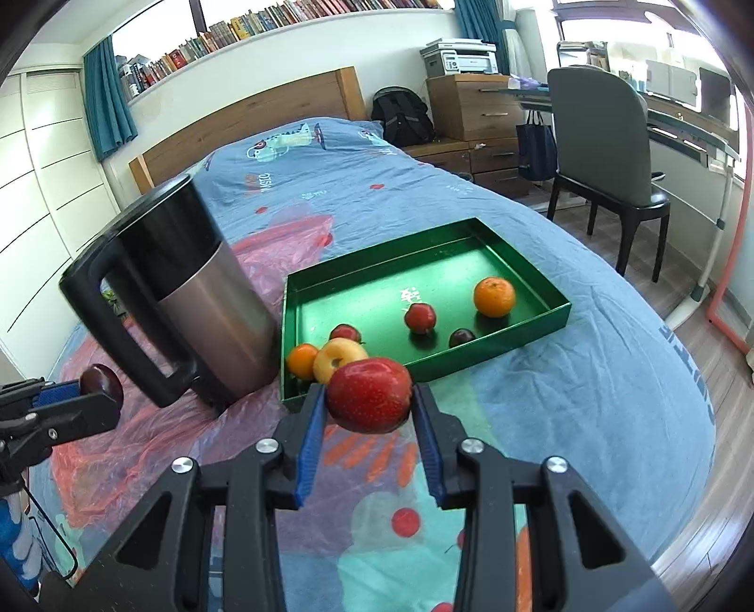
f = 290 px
### How does the red apple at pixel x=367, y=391 compare with the green tray at pixel x=367, y=287 in distance from the camera? Answer closer or farther.
Closer.

### In the image, to move the red apple to the green tray at pixel x=367, y=287, is the direction down or up?
Up.

### Is the red apple less broad than 2 centimeters?
No.

